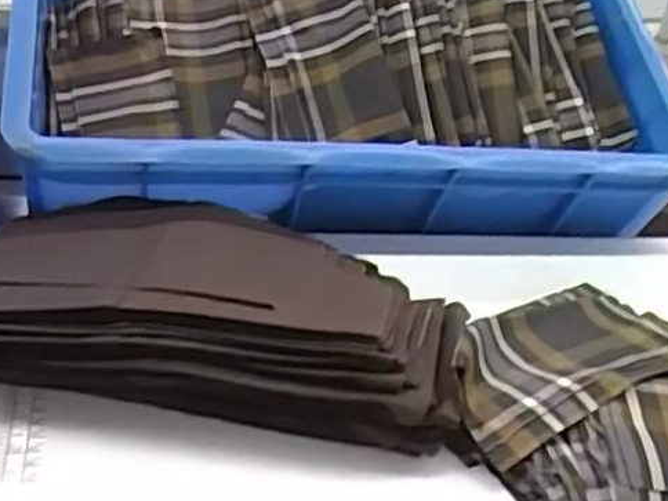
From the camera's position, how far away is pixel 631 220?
0.739 meters

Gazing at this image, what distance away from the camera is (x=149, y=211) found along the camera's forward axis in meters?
0.589

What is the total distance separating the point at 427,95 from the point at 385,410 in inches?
12.75

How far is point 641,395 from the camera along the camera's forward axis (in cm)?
48.9

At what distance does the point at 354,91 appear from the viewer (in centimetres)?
70.5

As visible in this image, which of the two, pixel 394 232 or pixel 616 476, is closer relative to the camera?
pixel 616 476

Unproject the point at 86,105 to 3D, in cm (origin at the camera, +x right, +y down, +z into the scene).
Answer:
(-19.3, -11.3, 67.3)

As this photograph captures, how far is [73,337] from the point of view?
0.441 meters

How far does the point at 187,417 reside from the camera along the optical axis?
0.474m

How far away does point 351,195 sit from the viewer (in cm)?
65.4

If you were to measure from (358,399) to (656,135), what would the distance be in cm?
43.7

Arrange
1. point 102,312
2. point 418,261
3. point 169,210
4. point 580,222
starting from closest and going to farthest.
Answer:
point 102,312, point 169,210, point 418,261, point 580,222

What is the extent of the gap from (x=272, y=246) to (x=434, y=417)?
174 millimetres

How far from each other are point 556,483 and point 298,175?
0.942ft

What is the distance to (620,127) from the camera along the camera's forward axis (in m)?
0.729

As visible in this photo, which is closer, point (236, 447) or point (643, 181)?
point (236, 447)

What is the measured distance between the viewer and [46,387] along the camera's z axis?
0.462 m

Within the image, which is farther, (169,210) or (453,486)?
(169,210)

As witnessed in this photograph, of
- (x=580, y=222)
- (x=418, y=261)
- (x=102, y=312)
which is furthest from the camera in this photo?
(x=580, y=222)

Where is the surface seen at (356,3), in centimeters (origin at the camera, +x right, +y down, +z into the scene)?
(1.9, -20.6, 72.6)

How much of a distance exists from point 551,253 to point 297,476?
1.079 feet

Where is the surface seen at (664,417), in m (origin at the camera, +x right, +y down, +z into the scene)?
(0.179, 0.091, 0.479)

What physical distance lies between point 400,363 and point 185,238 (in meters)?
0.173
